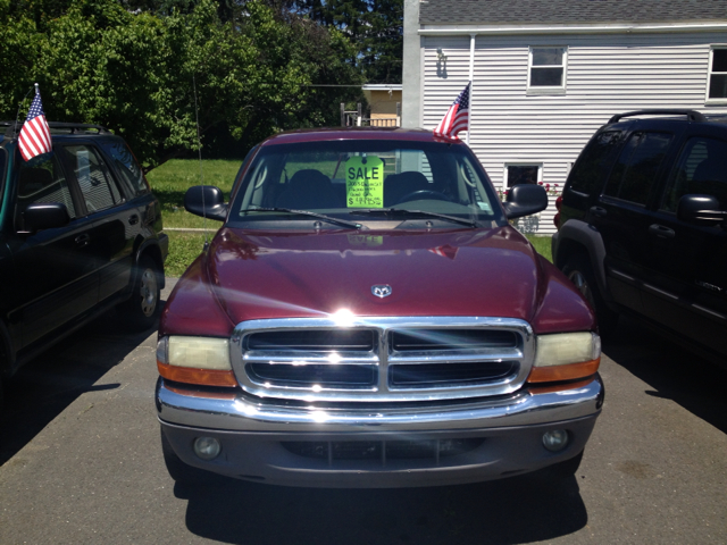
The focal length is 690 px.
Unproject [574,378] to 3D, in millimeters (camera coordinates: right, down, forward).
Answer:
(885, 446, 2887)

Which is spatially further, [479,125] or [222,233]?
[479,125]

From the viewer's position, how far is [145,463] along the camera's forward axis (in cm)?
380

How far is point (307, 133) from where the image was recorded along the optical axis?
4.75m

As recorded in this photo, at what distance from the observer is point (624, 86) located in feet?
54.1

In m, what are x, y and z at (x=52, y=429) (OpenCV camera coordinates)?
(-1.93, 0.98, 4.26)

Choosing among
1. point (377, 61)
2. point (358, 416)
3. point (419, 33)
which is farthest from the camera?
point (377, 61)

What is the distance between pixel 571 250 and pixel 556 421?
372 centimetres

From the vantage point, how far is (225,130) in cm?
3469

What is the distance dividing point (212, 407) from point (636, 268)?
3527 millimetres

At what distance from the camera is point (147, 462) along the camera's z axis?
381 cm

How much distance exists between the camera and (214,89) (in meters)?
19.4

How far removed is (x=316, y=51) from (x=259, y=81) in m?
9.87

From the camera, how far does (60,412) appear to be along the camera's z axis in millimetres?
4520

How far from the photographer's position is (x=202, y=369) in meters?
2.80

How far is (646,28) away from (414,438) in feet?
52.7

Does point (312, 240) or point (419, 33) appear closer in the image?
point (312, 240)

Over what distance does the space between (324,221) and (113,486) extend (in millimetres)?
1788

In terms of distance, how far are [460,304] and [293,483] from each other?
38.9 inches

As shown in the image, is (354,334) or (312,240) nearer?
(354,334)

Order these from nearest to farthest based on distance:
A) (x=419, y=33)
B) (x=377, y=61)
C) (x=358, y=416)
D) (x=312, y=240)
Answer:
(x=358, y=416) < (x=312, y=240) < (x=419, y=33) < (x=377, y=61)

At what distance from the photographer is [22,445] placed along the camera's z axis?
404cm

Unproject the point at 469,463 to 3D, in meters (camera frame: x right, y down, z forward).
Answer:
(0.43, 0.77, 2.77)
